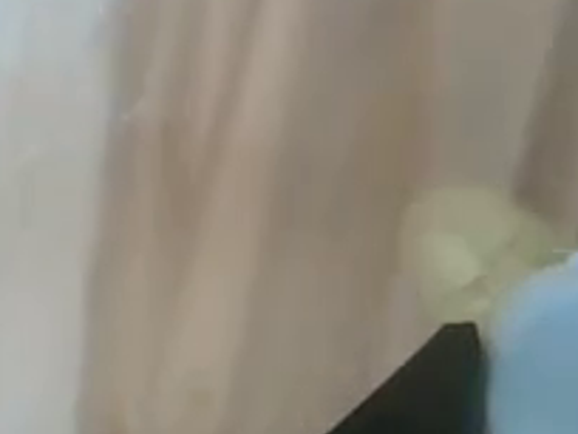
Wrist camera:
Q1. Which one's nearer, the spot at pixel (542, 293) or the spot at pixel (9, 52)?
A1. the spot at pixel (542, 293)

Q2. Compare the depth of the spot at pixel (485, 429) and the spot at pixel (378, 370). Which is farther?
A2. the spot at pixel (378, 370)

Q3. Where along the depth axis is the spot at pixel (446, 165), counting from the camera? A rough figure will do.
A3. ~19 centimetres

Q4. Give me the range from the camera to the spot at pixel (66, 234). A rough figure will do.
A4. ~18 centimetres

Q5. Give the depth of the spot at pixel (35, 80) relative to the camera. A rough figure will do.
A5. ~18 centimetres

